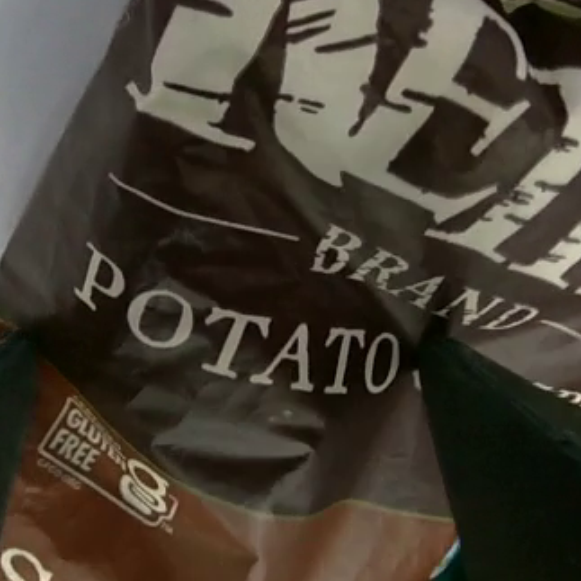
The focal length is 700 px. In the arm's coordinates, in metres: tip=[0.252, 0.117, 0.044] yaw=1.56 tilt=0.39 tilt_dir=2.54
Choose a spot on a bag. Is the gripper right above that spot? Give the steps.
Bag: at (375, 114)
Where the gripper would land: (231, 347)
Gap right in the image ≈ 0.014 m
Gap up in the image ≈ 0.060 m
Image right, in the arm's axes = (cos(yaw), sin(yaw)) = (cos(1.56), sin(1.56)) = (0.011, 1.000)
Image up, in the arm's axes = (-sin(yaw), cos(yaw)) = (-1.000, 0.011)
Move = gap right · image right + gap up · image up = 0.014 · (0.011, 1.000) + 0.060 · (-1.000, 0.011) = (-0.060, 0.015) m
New position = tip + move = (0.252, 0.117) + (-0.060, 0.015) = (0.192, 0.132) m
Distance to move = √((-0.060)² + 0.015²) = 0.062 m
Lined up (within 0.02 m)? 0.062 ≥ 0.02, so no
